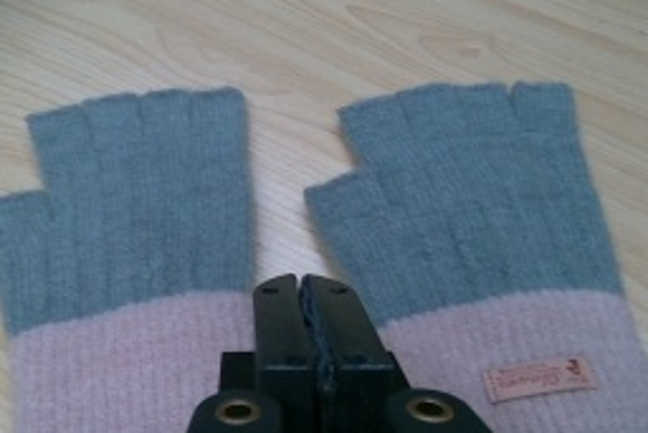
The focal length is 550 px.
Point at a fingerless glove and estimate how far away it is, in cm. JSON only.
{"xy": [125, 231], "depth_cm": 20.6}
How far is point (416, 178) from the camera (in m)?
0.209
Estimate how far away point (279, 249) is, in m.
0.211
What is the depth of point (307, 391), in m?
0.077
